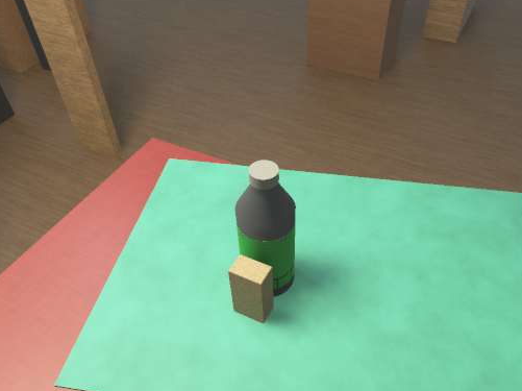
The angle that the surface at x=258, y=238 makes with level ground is 90 deg.
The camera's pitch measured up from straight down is 47 deg.
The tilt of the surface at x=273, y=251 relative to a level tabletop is 90 deg.
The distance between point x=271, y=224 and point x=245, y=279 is 66 millimetres.
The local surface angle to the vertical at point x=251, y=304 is 0 deg.
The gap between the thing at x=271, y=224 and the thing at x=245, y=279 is 6 millimetres.
